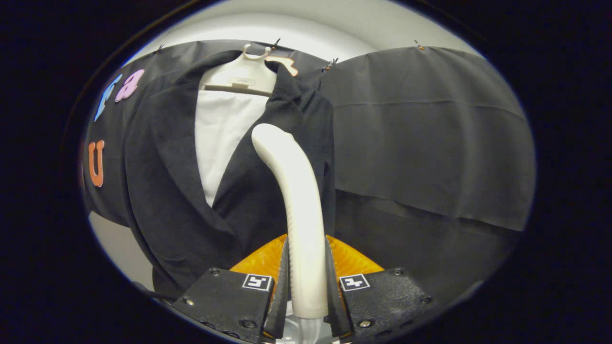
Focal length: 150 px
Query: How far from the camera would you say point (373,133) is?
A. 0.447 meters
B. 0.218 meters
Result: A. 0.447 meters
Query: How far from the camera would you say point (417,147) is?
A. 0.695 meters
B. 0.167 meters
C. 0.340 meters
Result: C. 0.340 meters
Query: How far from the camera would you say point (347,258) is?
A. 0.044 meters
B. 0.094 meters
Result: B. 0.094 meters
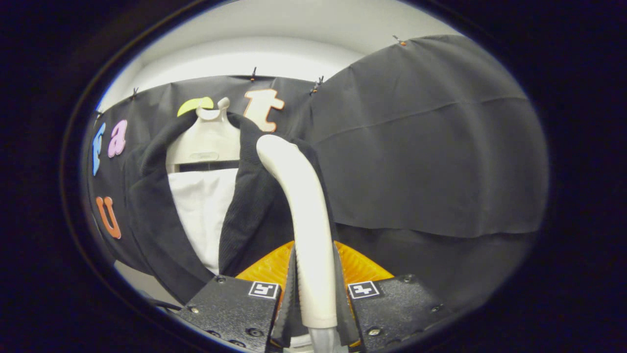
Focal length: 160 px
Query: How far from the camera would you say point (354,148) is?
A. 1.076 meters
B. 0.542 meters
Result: B. 0.542 meters
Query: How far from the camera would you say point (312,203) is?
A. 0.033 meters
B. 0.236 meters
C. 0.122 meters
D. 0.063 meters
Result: C. 0.122 meters
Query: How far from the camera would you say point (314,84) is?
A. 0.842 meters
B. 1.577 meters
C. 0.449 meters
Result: A. 0.842 meters
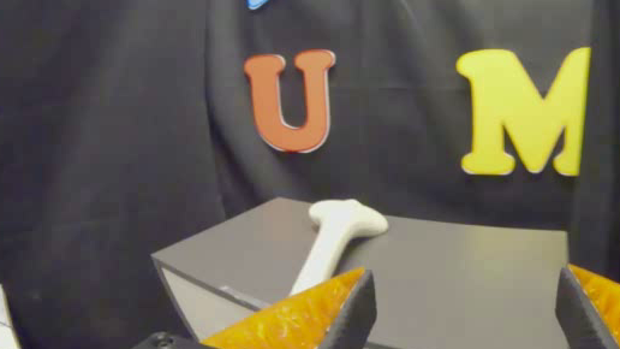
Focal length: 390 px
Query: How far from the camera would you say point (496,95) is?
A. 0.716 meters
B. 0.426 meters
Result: A. 0.716 meters
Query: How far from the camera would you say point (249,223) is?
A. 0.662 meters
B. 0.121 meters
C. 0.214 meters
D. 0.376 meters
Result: A. 0.662 meters
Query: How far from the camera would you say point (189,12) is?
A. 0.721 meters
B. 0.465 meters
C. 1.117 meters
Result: C. 1.117 meters
